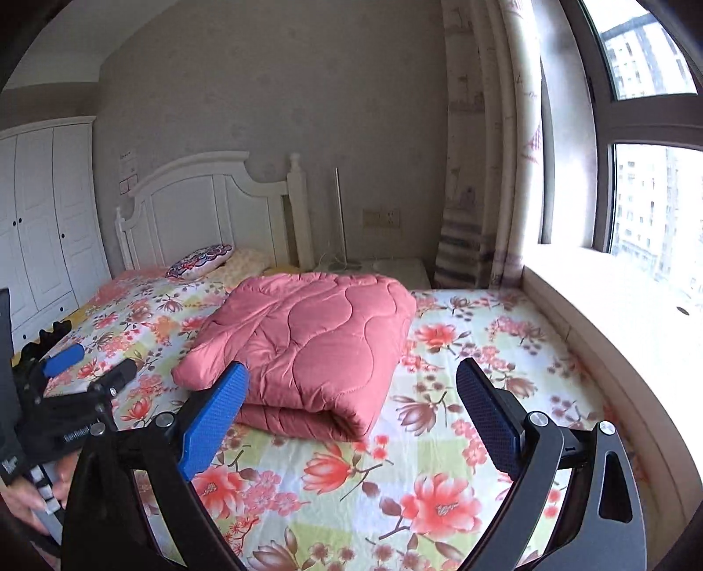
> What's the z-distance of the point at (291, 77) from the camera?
40 inches
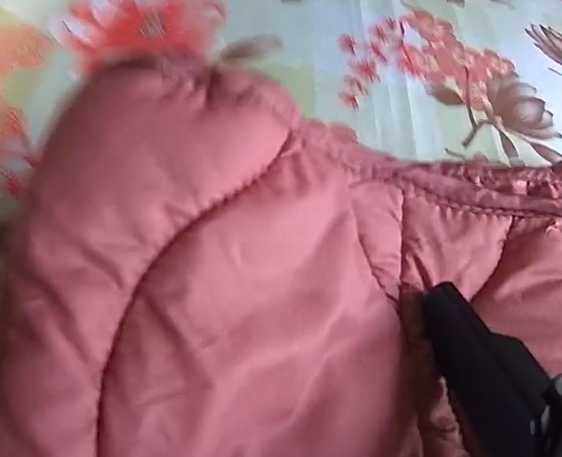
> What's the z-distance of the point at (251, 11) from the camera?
9 inches
